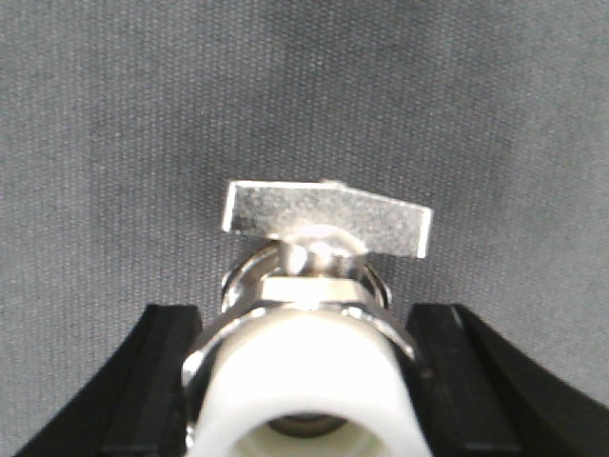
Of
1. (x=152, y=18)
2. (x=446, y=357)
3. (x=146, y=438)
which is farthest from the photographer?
(x=152, y=18)

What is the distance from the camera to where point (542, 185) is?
17.0 cm

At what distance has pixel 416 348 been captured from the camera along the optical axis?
93mm

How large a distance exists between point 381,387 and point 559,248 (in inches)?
4.88

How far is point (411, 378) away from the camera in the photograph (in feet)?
0.31

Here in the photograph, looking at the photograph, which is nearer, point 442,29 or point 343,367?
point 343,367

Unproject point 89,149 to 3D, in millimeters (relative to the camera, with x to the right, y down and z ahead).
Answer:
(-74, -22, 165)

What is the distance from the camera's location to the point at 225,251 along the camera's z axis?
172mm

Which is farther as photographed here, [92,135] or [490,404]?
[92,135]

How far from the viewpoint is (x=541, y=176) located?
6.66 inches

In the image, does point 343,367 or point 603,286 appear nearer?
point 343,367

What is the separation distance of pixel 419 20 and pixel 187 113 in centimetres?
8.5

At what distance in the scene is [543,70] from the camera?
16.2 cm

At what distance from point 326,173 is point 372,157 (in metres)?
0.02

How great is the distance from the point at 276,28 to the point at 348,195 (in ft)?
0.27

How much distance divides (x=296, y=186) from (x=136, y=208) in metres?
0.09

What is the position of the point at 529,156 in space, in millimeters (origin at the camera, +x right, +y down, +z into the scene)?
(80, -20, 168)

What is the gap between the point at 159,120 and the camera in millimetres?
163

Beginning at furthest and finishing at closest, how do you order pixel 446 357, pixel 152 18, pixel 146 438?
pixel 152 18, pixel 446 357, pixel 146 438

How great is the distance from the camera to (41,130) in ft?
0.54

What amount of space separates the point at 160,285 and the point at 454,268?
10.9 centimetres

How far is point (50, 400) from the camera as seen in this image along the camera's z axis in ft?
0.60

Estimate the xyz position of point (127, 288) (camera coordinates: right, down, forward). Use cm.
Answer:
(-6.5, 2.8, 17.5)
